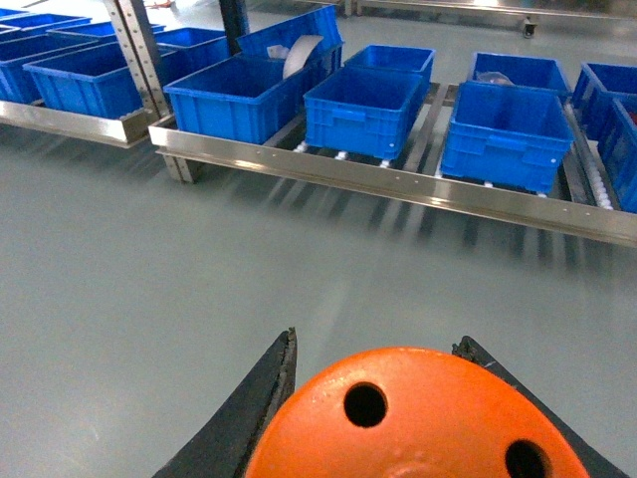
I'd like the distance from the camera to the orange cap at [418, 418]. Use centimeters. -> ~6.4 centimeters.
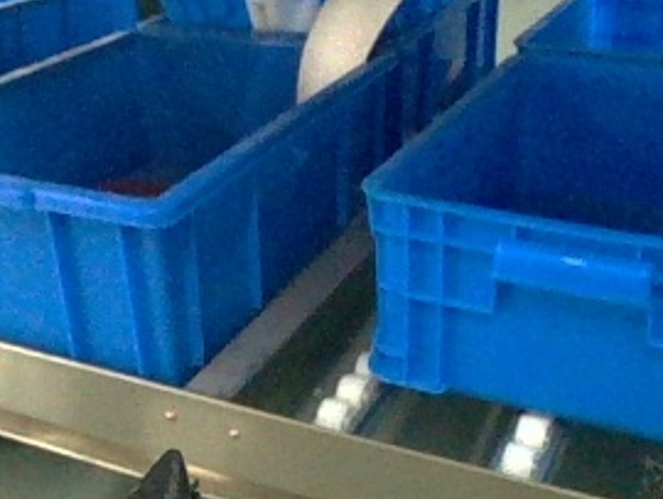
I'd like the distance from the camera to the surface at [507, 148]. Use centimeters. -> ~103.7 centimeters.
